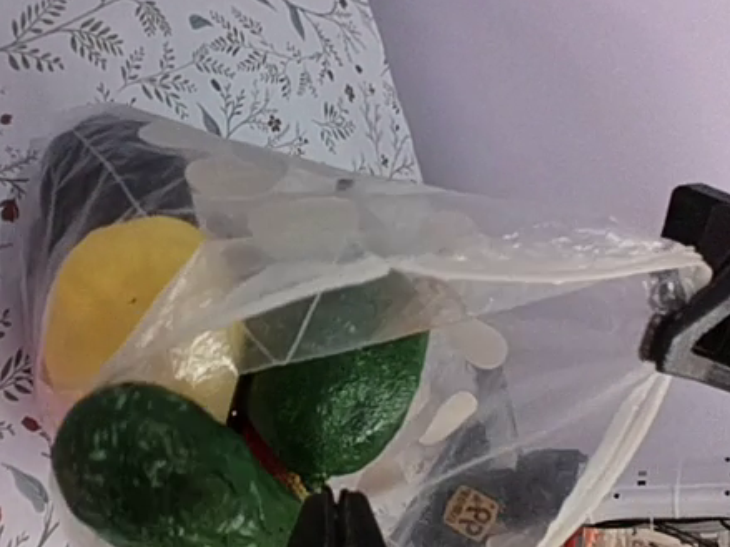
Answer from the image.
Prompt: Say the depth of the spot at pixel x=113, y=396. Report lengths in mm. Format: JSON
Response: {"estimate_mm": 120}

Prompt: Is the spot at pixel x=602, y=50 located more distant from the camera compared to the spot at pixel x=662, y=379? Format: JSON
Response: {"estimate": true}

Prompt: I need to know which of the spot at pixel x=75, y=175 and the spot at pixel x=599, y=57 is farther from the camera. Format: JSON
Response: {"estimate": "spot at pixel x=599, y=57"}

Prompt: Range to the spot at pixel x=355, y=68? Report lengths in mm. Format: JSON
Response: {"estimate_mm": 533}

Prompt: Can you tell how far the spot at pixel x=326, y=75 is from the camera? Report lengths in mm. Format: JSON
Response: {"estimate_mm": 489}

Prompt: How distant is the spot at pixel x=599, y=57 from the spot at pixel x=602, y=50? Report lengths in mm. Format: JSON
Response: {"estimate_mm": 8}

